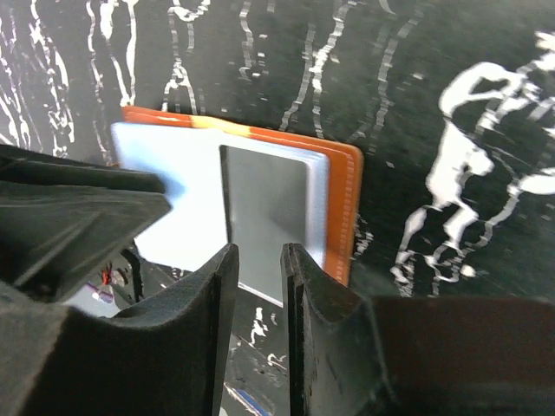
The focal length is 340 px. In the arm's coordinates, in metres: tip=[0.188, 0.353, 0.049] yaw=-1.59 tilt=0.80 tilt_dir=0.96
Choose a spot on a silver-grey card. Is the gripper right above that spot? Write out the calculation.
Silver-grey card: at (264, 199)
Where the gripper would land: (294, 227)
Error right in the picture ≈ -0.017 m
Error up in the picture ≈ 0.011 m
Picture right, in the arm's axes = (cos(yaw), sin(yaw)) = (cos(-1.59), sin(-1.59)) = (-0.019, -1.000)
Picture up, in the arm's axes = (-sin(yaw), cos(yaw)) = (1.000, -0.019)
Move = error right × picture right + error up × picture up = -0.017 × (-0.019, -1.000) + 0.011 × (1.000, -0.019) = (0.011, 0.017) m
Target = tip + move = (0.188, 0.353) + (0.011, 0.017) = (0.199, 0.370) m
Distance to move = √(0.011² + 0.017²) = 0.02025 m
Lined up (within 0.02 m)? 0.02025 ≥ 0.02, so no
